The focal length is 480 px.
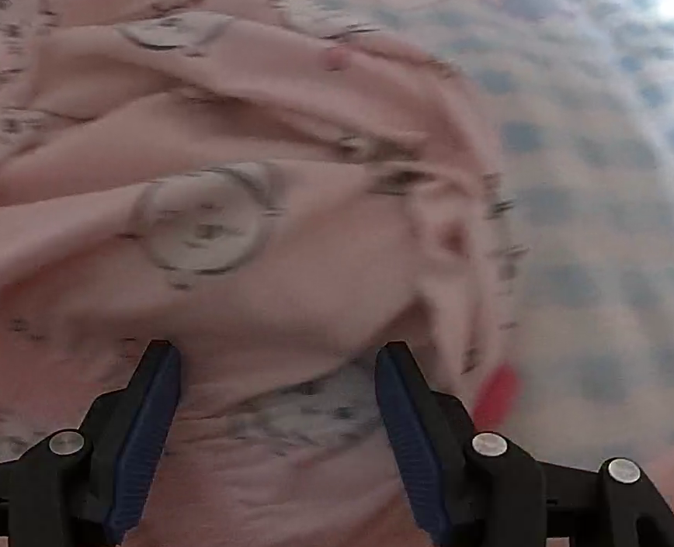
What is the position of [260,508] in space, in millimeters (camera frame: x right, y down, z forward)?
(-16, 56, 102)

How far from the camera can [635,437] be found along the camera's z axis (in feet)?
0.370

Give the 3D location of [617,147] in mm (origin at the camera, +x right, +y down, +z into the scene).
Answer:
(112, -46, 160)

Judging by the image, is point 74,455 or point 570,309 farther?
point 570,309

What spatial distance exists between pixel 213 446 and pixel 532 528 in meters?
0.074

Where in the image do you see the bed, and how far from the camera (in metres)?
(664, 51), 0.203 metres

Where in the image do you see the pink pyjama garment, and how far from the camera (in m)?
(199,158), 0.111 m

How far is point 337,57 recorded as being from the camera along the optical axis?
12.1cm

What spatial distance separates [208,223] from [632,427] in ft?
0.423

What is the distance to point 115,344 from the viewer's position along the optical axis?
107mm

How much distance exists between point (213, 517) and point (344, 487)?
0.032 m

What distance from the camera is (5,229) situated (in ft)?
0.306

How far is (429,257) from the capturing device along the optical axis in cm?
11.5

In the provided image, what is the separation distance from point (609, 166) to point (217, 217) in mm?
141

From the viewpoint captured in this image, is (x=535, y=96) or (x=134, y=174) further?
(x=535, y=96)

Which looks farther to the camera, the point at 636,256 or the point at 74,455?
the point at 636,256

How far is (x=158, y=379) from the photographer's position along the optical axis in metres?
0.092

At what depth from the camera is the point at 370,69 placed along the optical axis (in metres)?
0.123

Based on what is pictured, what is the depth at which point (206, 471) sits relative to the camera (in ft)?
0.338
